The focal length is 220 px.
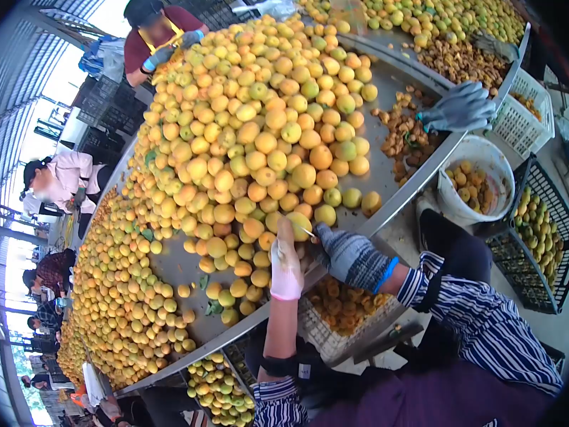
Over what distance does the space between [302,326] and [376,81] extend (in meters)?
0.76

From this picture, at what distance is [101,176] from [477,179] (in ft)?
6.61

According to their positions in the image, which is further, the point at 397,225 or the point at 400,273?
the point at 397,225

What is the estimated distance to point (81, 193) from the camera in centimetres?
102.1

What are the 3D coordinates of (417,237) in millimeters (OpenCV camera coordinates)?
(497, 87, 704)

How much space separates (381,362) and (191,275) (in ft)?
2.49

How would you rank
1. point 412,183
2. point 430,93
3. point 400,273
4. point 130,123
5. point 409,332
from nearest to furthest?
point 400,273 < point 412,183 < point 430,93 < point 409,332 < point 130,123

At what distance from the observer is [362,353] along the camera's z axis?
0.66 m

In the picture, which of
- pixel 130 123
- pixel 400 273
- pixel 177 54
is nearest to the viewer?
pixel 400 273

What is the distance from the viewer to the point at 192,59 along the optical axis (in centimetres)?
48.1

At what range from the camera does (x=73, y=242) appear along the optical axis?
2535 mm

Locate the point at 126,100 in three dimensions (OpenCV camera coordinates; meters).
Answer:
(-1.636, -1.212, 1.627)

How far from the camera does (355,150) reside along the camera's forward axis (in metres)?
0.43

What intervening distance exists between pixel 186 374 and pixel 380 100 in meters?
1.23

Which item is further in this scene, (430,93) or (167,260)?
(167,260)

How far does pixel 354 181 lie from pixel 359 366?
2.255 ft

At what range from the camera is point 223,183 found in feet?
1.56

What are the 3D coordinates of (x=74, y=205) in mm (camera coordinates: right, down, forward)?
(-1432, -71, 973)

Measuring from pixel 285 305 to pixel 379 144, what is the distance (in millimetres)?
399

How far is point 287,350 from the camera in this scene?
310 mm

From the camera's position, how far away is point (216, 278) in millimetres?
556

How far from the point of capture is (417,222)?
2.328ft

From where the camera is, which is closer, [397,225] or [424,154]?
[424,154]
